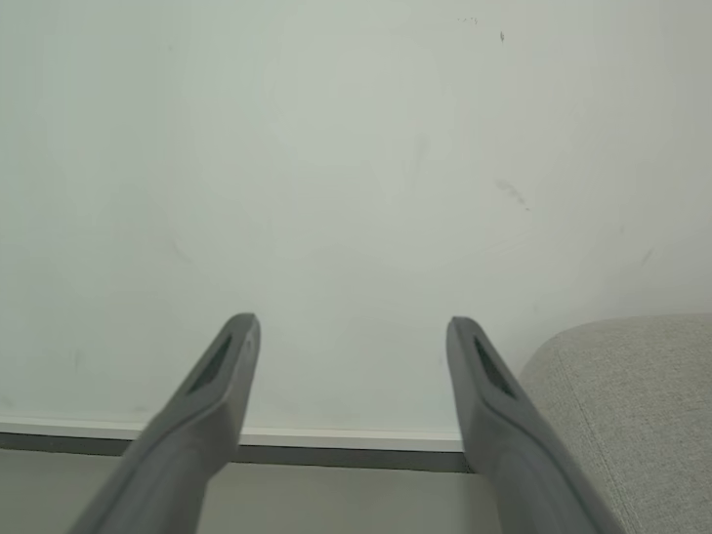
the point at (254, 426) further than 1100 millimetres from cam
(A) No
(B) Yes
A
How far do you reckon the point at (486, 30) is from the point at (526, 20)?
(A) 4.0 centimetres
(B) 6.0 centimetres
A
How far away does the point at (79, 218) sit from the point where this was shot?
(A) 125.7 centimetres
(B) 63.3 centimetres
B
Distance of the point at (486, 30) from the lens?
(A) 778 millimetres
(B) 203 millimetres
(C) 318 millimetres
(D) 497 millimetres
D
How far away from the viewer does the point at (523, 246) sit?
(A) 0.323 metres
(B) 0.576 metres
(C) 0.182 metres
B
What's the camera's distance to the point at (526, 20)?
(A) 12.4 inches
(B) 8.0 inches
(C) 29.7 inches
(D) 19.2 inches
D
